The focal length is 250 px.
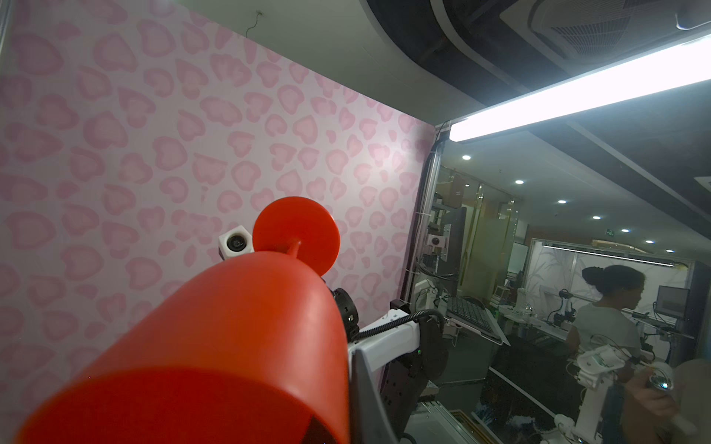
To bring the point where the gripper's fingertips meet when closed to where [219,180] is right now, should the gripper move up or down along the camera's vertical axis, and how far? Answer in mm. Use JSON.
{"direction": "up", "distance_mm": 150}

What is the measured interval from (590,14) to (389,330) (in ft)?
7.610

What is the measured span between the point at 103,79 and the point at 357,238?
685 mm

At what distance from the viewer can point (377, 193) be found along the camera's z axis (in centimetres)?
79.6

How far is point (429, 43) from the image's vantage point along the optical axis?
2.183m

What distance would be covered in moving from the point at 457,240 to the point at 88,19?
963 millimetres

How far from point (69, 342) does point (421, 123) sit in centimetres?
105.4

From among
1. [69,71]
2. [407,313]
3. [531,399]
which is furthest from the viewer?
[531,399]

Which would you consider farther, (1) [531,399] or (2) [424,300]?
(1) [531,399]

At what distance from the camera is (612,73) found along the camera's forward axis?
422 millimetres

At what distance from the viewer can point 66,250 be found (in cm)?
51.5

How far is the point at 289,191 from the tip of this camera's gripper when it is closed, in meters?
0.633

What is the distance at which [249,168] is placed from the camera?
64.9 centimetres

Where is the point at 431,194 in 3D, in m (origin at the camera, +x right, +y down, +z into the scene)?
(0.290, -0.086, 0.836)

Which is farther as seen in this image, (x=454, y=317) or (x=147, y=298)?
(x=454, y=317)

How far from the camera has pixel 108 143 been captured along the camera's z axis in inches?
20.86

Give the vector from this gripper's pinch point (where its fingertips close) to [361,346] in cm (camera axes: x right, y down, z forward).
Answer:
(2.3, 12.0, 27.3)

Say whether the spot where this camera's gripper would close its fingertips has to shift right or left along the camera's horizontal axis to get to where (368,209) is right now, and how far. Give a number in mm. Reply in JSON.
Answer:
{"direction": "right", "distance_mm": 72}

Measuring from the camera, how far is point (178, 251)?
59.7cm

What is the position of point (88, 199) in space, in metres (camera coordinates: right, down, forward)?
(-0.543, -0.046, 0.523)

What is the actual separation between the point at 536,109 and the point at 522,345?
58.74 inches

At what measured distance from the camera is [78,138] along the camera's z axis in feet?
1.671

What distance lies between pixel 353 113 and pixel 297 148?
0.204 metres

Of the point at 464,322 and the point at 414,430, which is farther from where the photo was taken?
the point at 414,430

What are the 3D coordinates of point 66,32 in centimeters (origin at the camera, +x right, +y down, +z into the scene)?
(-55.2, -35.2, 49.0)

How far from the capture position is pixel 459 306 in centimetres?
81.9

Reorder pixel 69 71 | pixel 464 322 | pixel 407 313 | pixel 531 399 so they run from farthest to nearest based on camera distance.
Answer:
pixel 531 399 → pixel 464 322 → pixel 69 71 → pixel 407 313
